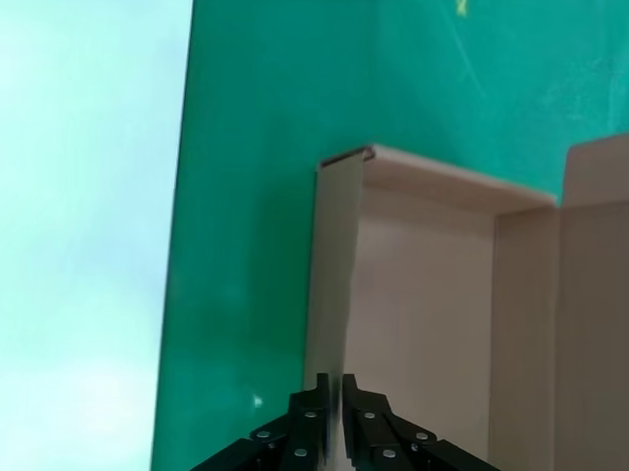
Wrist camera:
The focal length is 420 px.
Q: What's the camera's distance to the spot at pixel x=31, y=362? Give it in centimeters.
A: 17.0 centimeters
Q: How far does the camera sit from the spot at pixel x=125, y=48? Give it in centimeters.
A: 19.6 centimeters
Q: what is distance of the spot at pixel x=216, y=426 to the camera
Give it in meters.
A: 0.212 meters
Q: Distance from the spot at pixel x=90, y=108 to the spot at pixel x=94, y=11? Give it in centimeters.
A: 4.5 centimeters
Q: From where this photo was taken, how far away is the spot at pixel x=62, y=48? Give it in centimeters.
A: 18.2 centimeters
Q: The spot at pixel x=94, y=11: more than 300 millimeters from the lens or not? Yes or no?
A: no
